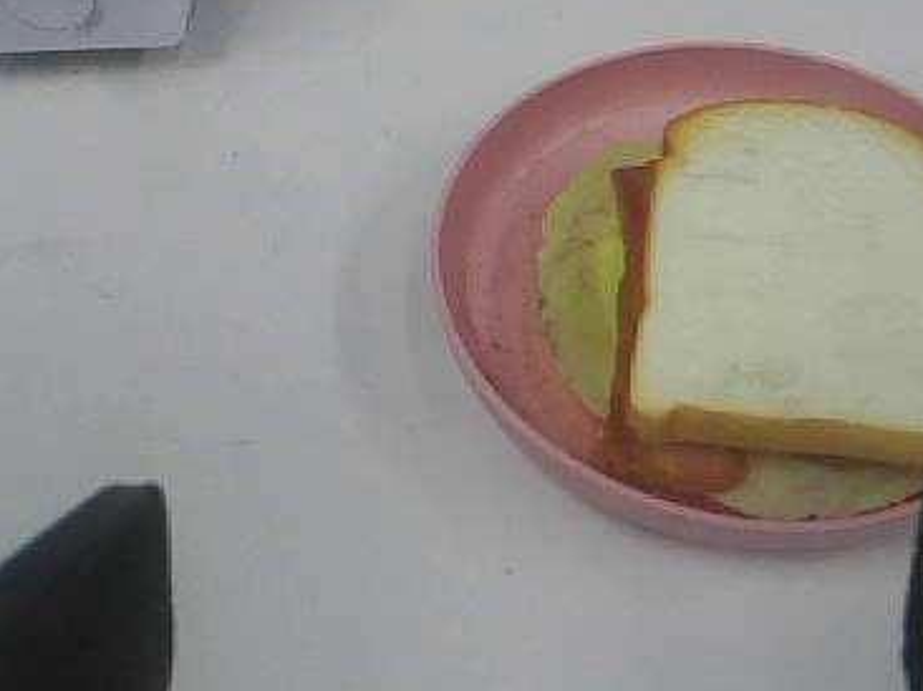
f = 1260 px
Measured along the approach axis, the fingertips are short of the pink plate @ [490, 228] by 324 mm.
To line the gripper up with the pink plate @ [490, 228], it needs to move 12 mm to the left.
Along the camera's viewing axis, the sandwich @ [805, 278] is 385 mm out.
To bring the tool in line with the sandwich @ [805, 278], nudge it right.
